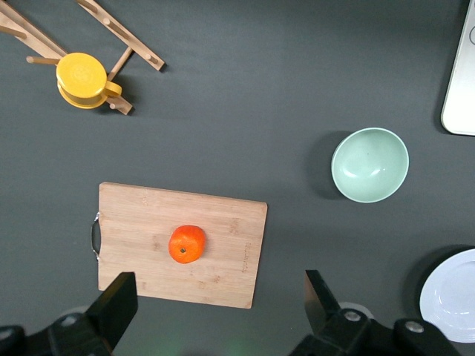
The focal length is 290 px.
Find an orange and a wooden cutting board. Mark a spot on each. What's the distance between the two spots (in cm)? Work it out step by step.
Orange: at (188, 243), depth ≈ 52.8 cm
Wooden cutting board: at (133, 222), depth ≈ 58.0 cm
Difference in the image plane ≈ 12.3 cm
Depth difference = 58.0 − 52.8 = 5.2 cm
Distance = √(difference in the image plane² + depth difference²) = √(12.3² + 5.2²) = 13.4 cm
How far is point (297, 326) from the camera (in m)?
0.64
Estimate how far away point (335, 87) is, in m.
0.53
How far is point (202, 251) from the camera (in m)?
0.59
